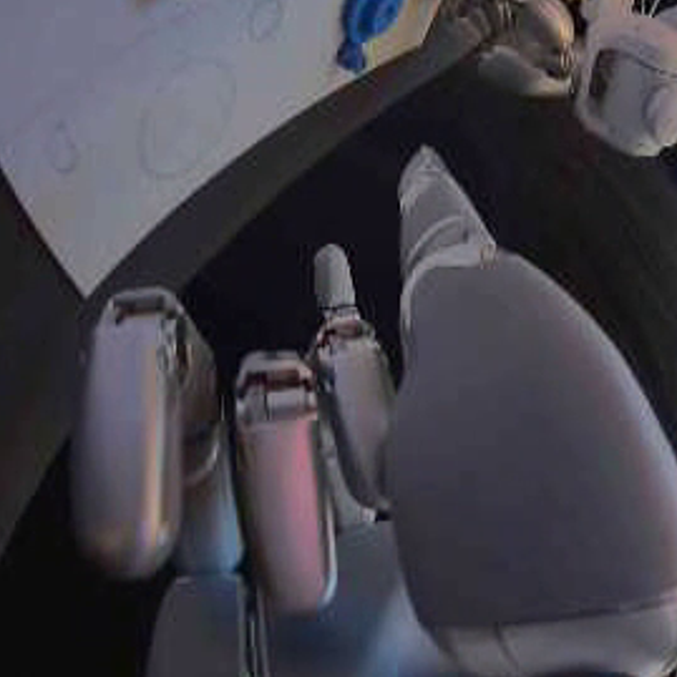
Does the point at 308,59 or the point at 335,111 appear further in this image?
the point at 335,111

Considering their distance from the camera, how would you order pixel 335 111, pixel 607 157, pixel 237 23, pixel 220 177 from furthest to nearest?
pixel 607 157 > pixel 335 111 > pixel 220 177 > pixel 237 23

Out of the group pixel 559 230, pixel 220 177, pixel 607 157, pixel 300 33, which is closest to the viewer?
pixel 300 33

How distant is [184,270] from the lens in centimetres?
29.8

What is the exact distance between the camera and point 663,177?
1.49 m

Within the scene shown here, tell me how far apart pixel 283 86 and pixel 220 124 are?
0.06m

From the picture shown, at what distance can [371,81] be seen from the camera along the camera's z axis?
13.46 inches

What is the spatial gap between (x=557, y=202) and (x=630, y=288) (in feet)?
1.47

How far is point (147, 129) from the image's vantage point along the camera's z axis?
6.12 inches

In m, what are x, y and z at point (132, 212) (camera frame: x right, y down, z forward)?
(-0.128, -0.057, 0.186)

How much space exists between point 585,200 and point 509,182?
1.465 ft

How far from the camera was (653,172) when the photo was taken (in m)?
1.44

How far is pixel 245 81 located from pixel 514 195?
1052mm

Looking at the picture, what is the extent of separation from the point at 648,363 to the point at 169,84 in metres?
1.49

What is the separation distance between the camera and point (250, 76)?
193 millimetres

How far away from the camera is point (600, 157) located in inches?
49.30

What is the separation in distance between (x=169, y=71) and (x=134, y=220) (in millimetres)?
79

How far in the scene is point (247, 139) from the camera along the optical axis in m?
0.24

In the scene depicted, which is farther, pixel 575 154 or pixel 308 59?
pixel 575 154

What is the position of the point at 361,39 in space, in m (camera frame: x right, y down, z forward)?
(0.008, -0.189, 0.230)

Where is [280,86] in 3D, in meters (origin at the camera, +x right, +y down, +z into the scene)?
(-0.049, -0.145, 0.225)

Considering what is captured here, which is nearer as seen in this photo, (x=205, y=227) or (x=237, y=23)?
(x=237, y=23)

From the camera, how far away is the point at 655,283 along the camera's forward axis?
3.579 ft
